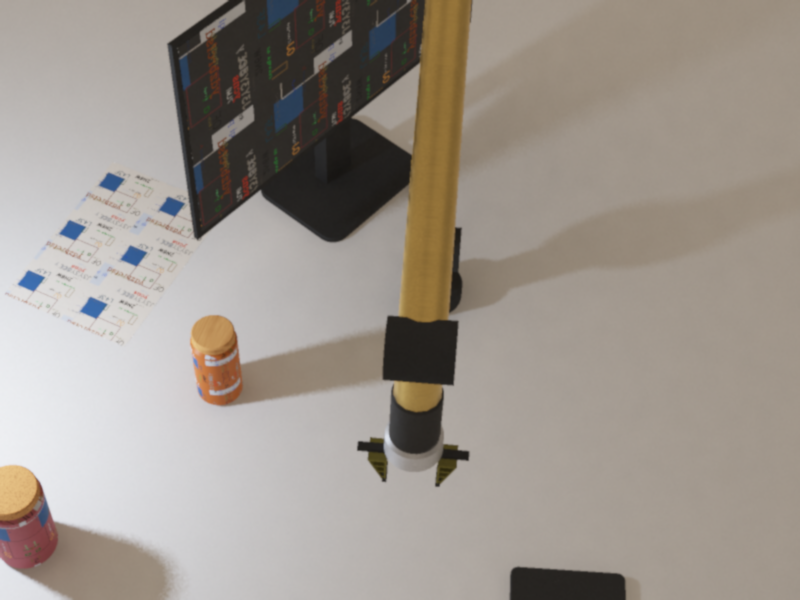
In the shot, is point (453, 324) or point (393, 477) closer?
point (453, 324)

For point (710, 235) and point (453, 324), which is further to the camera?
point (710, 235)

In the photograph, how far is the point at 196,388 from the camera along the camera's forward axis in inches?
86.22

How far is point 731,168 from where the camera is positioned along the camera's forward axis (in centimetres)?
246.3

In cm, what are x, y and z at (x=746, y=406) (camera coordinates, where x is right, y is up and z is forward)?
(49.3, -15.1, 218.9)

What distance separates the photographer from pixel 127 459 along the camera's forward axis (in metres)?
2.12

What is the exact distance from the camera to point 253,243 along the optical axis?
2352mm

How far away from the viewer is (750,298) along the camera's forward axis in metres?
2.31

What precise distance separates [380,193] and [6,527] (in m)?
0.81

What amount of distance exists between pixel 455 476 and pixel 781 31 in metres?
1.06

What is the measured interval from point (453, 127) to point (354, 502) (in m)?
0.67

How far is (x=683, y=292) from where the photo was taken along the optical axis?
2.31 m

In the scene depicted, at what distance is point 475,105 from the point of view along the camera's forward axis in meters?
2.54

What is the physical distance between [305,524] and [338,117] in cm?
62.3

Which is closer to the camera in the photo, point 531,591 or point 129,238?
point 531,591

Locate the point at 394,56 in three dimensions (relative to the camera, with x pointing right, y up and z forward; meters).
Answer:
(-0.008, 0.369, 2.333)

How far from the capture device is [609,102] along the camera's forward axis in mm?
2546

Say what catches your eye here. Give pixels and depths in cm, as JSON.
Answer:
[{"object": "monitor", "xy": [291, 105], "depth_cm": 218.0}]
